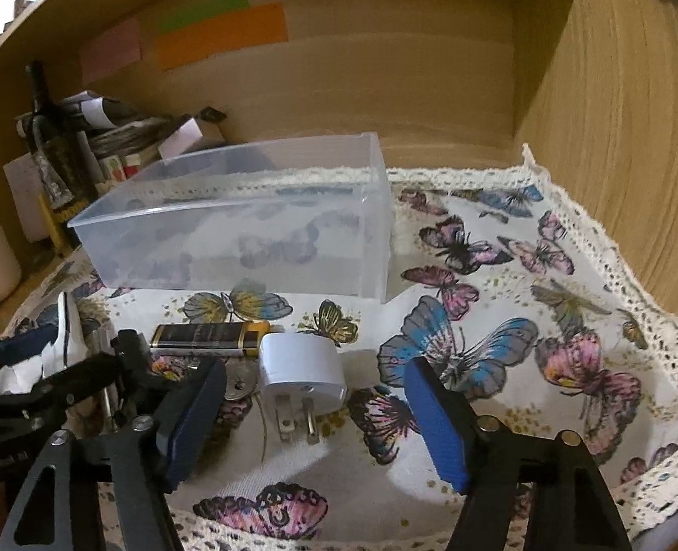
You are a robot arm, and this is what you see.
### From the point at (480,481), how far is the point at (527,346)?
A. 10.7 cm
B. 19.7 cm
A

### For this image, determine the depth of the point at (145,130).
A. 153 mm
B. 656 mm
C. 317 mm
C

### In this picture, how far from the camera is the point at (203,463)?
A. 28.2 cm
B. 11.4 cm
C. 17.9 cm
B

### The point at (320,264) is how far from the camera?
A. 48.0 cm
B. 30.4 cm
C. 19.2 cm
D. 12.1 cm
C

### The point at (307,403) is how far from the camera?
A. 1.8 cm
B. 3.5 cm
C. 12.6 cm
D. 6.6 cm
C

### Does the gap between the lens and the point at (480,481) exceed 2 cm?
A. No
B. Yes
B

